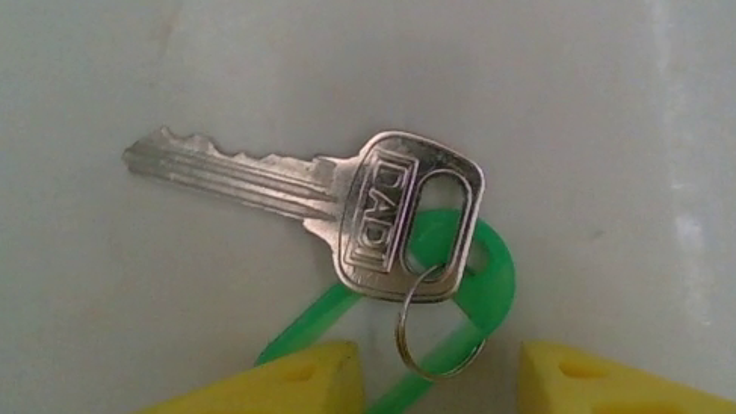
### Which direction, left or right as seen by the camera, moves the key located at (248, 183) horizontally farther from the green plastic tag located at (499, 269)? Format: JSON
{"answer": "left"}

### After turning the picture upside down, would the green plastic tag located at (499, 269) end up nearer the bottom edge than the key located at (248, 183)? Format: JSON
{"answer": "no"}

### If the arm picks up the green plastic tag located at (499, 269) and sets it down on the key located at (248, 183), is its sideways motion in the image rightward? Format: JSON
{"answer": "no"}

